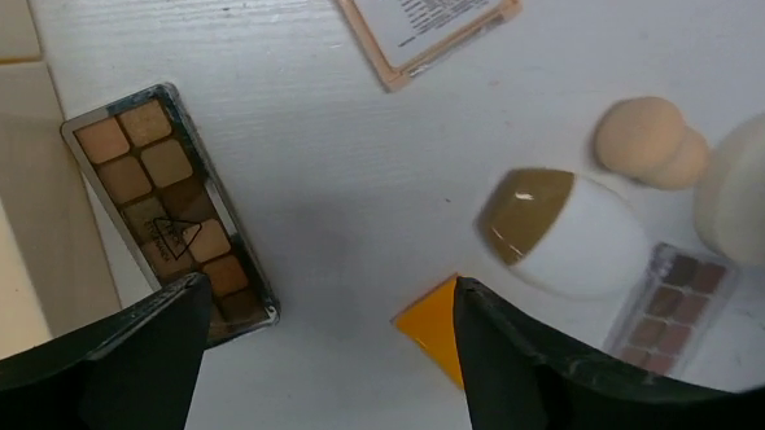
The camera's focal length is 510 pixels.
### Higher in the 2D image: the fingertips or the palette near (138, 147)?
The palette near (138, 147).

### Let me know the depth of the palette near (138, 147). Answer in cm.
Approximately 23.2cm.

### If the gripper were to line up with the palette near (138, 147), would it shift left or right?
Left.

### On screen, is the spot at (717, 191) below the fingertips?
No.

